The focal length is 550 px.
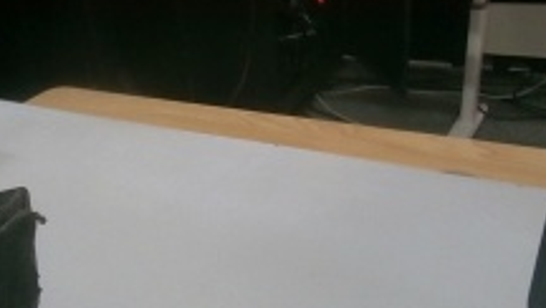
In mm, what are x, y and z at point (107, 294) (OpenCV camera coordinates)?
(-107, 91, 343)

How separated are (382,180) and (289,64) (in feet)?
4.982

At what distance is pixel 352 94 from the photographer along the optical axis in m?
2.120

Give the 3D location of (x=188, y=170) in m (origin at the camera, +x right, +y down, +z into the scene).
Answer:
(-0.074, 0.014, 0.474)

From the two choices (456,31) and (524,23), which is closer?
(524,23)

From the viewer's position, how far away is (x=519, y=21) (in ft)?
5.275

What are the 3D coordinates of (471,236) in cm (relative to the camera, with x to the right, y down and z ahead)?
(12.9, 5.4, 36.8)

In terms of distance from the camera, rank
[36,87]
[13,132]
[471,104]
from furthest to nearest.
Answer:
[471,104]
[36,87]
[13,132]

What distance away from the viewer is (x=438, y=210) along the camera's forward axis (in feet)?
1.294

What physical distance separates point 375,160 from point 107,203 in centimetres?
23.6

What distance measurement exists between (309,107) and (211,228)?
65.51 inches

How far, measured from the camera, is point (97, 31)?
1605 millimetres

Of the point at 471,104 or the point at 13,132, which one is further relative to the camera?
the point at 471,104

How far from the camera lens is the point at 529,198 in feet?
1.312

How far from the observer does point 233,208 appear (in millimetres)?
419

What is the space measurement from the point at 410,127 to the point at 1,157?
1.506 metres

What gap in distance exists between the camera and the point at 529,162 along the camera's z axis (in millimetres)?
476

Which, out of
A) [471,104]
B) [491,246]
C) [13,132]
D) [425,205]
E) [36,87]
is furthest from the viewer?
[471,104]

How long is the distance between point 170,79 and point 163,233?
1386mm

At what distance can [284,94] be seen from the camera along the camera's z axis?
1854 mm

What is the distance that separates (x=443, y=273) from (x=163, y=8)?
4.734ft

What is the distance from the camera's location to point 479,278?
0.332 m

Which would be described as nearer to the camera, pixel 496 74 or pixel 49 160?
pixel 49 160
